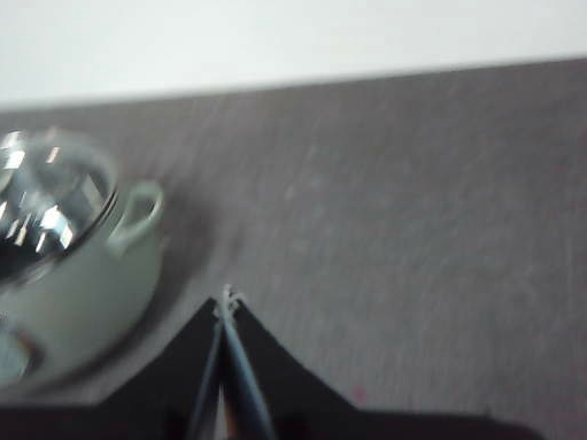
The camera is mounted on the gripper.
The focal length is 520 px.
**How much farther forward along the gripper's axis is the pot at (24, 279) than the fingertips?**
22.3 centimetres

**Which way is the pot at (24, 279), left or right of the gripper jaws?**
left

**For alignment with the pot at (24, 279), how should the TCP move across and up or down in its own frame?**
14.9 centimetres to the left / 11.5 centimetres down

